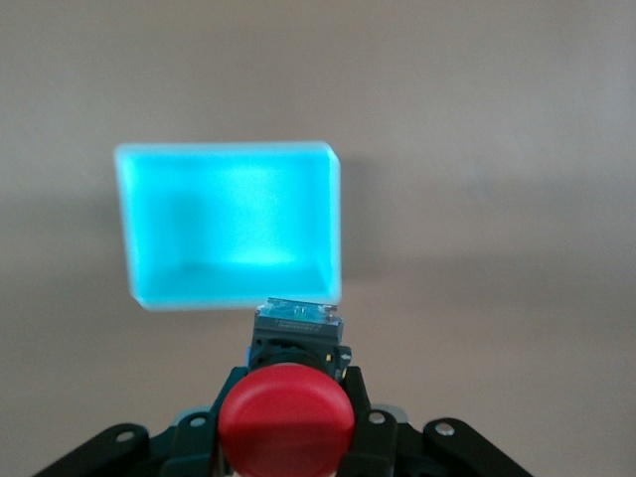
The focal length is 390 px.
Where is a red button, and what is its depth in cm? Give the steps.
Position in the image: (286, 418)
Edge pixels: (219, 420), (355, 420)
Size in the image = 355 - 219 = 136 px
Actual size ≈ 3.9 cm
Distance = focal length * actual size / size in the image = 390 * 3.9 / 136 = 11.2 cm
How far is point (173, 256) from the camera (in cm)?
33.0
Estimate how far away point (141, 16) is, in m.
0.298
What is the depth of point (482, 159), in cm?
33.2
